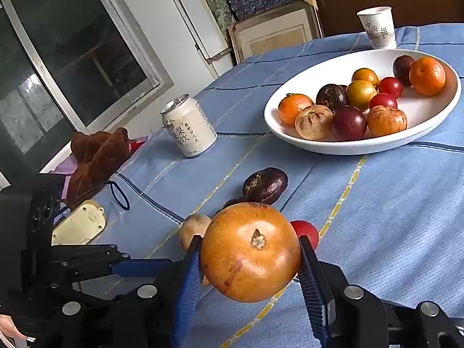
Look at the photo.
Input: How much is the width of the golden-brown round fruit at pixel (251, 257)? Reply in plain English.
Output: Close to 4.0cm.
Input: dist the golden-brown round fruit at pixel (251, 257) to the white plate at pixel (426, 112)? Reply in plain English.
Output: ~26.5cm
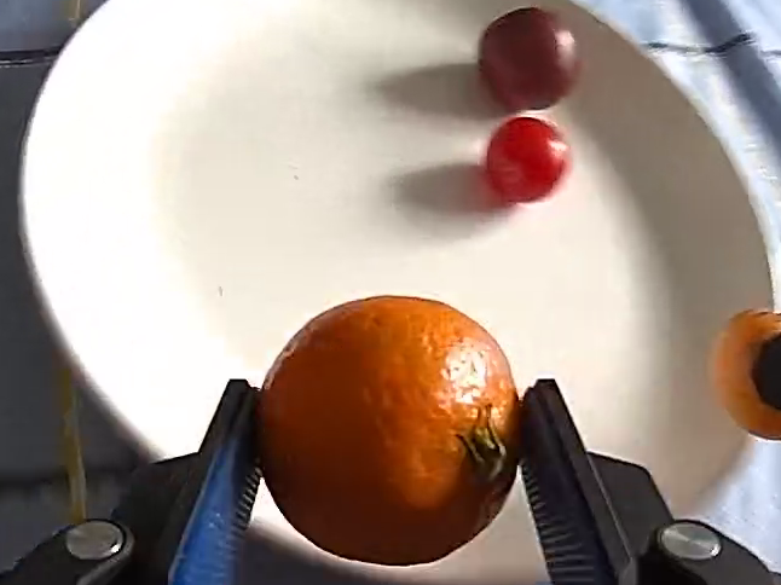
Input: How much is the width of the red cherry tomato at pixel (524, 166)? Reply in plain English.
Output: Close to 3.0cm.
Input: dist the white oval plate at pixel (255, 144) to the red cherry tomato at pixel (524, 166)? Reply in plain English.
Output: ~9.3cm
